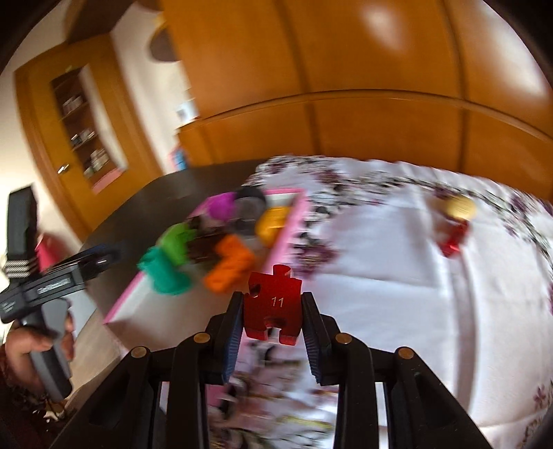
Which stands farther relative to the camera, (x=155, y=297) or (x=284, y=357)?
(x=155, y=297)

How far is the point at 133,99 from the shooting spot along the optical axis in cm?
126.3

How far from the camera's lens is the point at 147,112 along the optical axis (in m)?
1.354

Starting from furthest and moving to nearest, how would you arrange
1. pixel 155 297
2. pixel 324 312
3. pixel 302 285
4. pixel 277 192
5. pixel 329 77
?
1. pixel 329 77
2. pixel 277 192
3. pixel 155 297
4. pixel 302 285
5. pixel 324 312

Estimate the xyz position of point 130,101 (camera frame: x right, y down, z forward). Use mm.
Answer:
(-1248, -1237, 1252)

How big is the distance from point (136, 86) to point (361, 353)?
84.58 inches

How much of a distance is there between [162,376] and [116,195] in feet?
6.410

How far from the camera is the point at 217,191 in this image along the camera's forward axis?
1.589 feet

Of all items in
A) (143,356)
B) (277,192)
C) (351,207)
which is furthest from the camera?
(277,192)

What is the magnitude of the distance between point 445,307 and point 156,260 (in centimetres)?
32.4

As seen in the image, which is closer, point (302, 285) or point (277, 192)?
point (302, 285)

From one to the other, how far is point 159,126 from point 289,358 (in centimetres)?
190.0

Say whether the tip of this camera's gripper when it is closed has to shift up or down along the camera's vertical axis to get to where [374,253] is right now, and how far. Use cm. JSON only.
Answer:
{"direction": "up", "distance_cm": 2.2}

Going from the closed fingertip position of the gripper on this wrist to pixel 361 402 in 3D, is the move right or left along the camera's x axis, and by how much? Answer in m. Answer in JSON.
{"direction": "right", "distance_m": 0.025}

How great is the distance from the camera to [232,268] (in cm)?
23.4

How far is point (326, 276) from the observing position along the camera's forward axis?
0.726 feet

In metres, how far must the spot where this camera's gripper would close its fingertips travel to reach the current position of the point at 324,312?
0.083

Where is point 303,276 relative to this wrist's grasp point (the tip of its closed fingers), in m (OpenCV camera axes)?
(0.033, 0.002, 0.101)

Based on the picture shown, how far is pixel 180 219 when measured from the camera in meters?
0.432

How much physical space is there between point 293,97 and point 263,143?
0.173m

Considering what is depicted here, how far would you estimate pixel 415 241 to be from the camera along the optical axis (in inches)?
8.66

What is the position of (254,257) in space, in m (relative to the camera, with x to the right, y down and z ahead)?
(-0.021, 0.019, 0.250)

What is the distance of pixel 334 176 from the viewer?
1.265 ft

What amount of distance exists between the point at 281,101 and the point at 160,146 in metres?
1.583

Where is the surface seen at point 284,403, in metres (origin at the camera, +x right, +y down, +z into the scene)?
(0.010, 0.127, 0.131)

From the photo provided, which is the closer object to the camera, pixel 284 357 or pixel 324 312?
pixel 284 357

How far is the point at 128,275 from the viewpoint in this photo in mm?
331
